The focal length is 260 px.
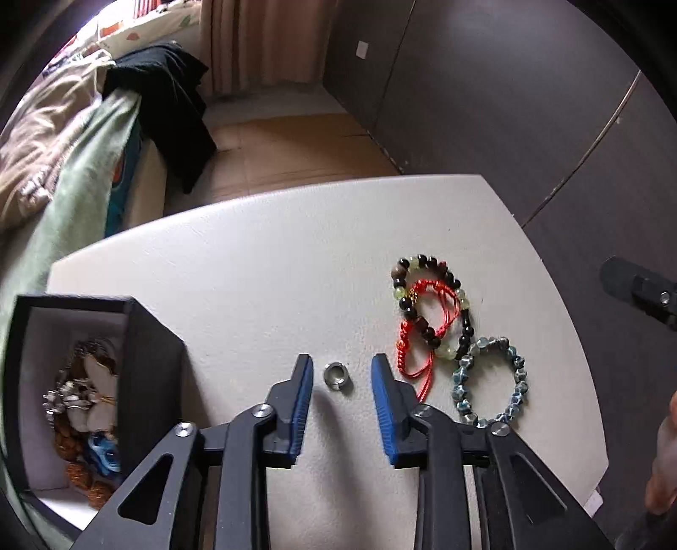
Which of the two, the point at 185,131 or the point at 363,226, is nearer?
the point at 363,226

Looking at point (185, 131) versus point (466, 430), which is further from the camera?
point (185, 131)

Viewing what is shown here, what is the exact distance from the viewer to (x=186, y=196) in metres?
0.718

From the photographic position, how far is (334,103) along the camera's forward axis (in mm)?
1127

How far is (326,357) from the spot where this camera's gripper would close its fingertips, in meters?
0.010

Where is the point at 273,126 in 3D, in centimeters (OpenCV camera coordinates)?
(-29.3, -73.9, 94.9)

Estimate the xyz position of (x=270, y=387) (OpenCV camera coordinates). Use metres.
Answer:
(-0.036, 0.048, 0.125)

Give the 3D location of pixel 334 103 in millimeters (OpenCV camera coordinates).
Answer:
(-32, -1027, 1131)

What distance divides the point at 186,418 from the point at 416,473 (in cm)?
12.8

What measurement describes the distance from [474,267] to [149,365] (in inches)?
8.34

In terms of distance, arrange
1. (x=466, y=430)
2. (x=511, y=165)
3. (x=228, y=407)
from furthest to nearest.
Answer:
1. (x=511, y=165)
2. (x=228, y=407)
3. (x=466, y=430)

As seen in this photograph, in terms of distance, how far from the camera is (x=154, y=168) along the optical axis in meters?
0.488

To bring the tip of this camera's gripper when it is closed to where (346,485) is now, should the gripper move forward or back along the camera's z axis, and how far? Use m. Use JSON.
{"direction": "back", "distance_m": 0.022}

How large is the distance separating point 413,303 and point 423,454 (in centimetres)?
10.3

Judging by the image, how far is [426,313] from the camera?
0.521 feet

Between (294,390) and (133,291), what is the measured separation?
12.8 centimetres

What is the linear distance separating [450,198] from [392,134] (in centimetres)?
85.0

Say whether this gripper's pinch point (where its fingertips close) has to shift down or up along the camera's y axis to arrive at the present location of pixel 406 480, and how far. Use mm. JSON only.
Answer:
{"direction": "down", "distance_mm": 67}

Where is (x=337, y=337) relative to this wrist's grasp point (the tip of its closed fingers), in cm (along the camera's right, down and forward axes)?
(-0.1, -1.1, 1.2)

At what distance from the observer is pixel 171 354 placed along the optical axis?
4.13 inches

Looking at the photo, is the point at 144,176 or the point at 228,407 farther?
the point at 144,176

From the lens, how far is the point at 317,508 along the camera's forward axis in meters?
0.100

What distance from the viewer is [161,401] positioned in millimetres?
89

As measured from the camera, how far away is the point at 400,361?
140 millimetres

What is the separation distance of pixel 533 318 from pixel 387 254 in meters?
0.136

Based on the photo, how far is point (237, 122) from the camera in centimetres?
93.8

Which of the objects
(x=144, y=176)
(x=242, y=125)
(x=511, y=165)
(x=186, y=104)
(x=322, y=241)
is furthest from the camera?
(x=242, y=125)
